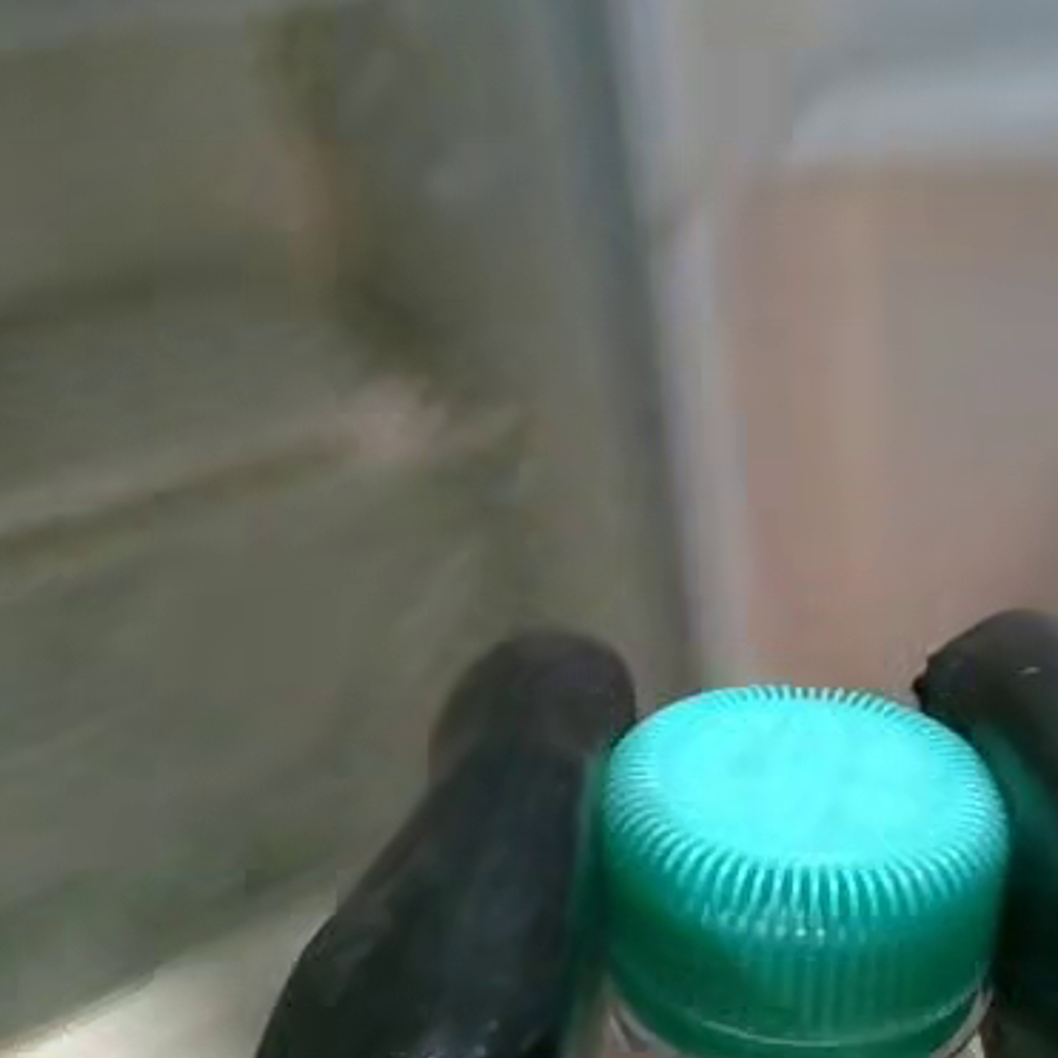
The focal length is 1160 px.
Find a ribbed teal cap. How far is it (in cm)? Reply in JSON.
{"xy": [799, 839], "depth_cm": 7.6}
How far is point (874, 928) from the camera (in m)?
0.073
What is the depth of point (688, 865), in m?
0.075
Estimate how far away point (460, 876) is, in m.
0.066
